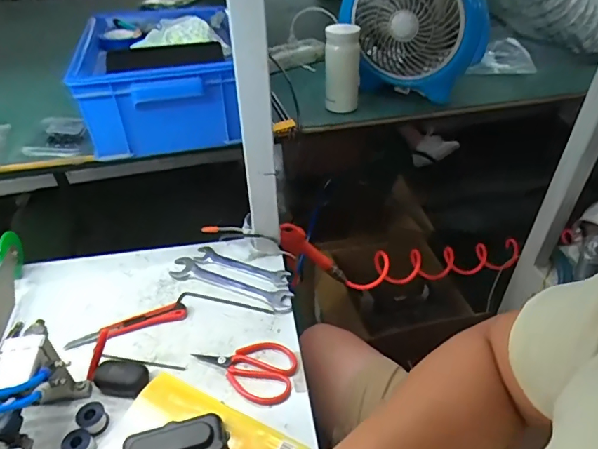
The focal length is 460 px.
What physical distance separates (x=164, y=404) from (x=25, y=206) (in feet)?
4.737

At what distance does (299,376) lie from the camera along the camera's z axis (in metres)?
0.564

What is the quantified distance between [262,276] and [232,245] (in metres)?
0.080

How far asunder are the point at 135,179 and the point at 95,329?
1.182 metres

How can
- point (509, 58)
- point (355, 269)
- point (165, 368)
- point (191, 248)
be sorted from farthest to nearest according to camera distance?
point (355, 269)
point (509, 58)
point (191, 248)
point (165, 368)

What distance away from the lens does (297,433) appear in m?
0.510

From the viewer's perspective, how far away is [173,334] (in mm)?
616

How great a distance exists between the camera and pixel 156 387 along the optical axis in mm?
547

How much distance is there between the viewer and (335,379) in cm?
67.7

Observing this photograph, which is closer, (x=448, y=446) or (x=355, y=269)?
(x=448, y=446)

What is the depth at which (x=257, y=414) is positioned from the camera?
0.528m

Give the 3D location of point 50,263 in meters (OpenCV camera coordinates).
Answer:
(-0.377, 0.059, 0.701)

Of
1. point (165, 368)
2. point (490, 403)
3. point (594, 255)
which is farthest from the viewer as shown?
point (594, 255)

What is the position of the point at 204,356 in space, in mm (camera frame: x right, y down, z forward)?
(-120, 167, 585)

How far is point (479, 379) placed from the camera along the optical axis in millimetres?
366

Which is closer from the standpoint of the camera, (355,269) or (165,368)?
(165,368)

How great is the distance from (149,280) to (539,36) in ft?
3.075

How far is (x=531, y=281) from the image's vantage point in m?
1.024

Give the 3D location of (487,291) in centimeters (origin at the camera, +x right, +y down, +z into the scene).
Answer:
(44.2, 15.7, 108.2)

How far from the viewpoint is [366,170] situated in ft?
4.868

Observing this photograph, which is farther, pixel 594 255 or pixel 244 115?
pixel 594 255

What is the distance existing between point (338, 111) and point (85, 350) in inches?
21.06

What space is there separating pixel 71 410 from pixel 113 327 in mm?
111
